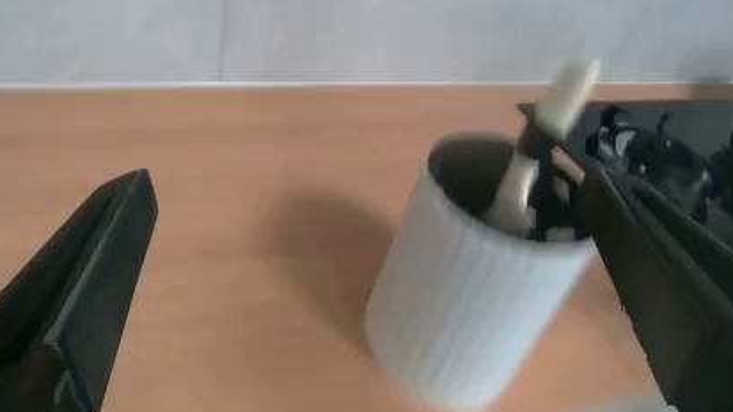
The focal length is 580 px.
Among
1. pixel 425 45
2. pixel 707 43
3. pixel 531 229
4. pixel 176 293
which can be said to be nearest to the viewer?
pixel 531 229

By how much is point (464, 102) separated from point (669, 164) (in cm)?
33.8

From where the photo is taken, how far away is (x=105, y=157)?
0.633 meters

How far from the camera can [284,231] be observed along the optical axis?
2.009 ft

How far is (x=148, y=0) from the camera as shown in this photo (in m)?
0.728

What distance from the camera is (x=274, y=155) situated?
71.3cm

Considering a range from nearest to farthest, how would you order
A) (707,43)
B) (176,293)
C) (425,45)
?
(176,293) → (425,45) → (707,43)

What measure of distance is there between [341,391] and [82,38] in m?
0.573

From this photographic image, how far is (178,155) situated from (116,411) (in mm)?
332

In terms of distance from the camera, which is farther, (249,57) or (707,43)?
(707,43)

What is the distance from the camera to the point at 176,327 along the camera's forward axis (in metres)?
0.487

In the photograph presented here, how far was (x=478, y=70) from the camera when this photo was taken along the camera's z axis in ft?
3.381

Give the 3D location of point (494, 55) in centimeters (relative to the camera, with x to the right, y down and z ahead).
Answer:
(22.3, -26.3, 102.3)

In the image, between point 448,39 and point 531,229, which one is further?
point 448,39

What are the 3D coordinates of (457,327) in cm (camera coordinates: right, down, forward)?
(7.0, 9.6, 45.2)

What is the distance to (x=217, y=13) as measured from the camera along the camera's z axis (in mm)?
776

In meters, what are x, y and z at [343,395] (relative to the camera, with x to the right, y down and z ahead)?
(-0.020, 0.160, 0.479)

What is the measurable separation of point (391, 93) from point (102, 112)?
17.03 inches

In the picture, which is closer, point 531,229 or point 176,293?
point 531,229

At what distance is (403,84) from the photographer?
0.958m

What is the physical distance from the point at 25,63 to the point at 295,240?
0.452 m

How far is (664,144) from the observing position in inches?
37.68

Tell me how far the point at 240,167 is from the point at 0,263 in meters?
0.276
